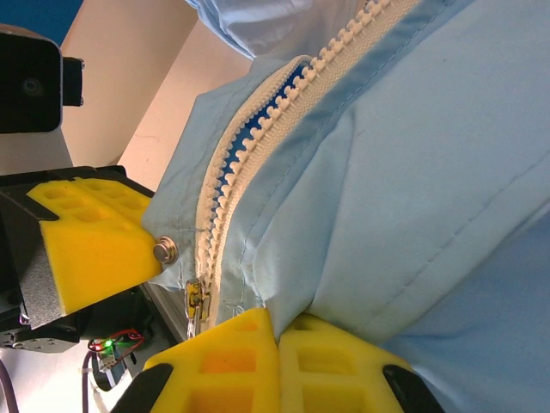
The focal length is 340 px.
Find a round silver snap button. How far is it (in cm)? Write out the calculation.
Location: (165, 250)
Opposite edges: (158, 237), (171, 263)
Span in pixels = √((171 − 158)² + (263 − 237)²) = 29 px
Physical span ≈ 1.0 cm
Depth = focal length × physical span ÷ span in pixels = 340 × 1.0 ÷ 29 = 11.7 cm
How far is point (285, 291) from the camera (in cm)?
7.6
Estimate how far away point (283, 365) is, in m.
0.06
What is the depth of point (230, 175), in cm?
9.4
